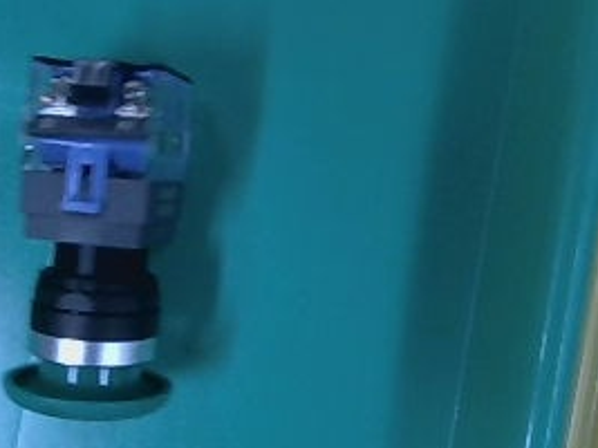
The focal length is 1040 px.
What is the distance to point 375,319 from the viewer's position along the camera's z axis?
0.254 meters

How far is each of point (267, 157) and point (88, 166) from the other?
1.98 inches

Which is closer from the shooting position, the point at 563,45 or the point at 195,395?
the point at 563,45

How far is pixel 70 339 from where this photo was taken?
221 mm

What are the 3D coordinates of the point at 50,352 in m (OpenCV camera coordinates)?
(-0.054, 0.028, 0.222)

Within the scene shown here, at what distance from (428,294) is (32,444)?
4.18 inches

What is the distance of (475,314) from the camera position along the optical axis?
0.250 meters

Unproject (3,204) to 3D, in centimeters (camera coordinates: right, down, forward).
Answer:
(-7.4, -0.5, 25.6)

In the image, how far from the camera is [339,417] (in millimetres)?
256

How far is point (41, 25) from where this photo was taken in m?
0.253

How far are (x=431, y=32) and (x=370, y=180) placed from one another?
3.8 centimetres

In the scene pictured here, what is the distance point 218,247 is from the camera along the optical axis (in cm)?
25.5

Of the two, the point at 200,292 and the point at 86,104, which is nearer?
the point at 86,104

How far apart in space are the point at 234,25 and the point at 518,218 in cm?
8.2

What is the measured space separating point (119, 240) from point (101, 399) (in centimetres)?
3.5

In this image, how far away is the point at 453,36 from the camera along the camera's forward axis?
0.815 ft

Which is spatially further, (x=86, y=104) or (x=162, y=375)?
(x=162, y=375)

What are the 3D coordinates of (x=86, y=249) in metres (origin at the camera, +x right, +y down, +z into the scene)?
(-0.046, 0.006, 0.224)

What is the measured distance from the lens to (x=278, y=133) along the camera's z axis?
252 millimetres

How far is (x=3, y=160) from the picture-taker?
0.839 feet

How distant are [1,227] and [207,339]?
0.059 m
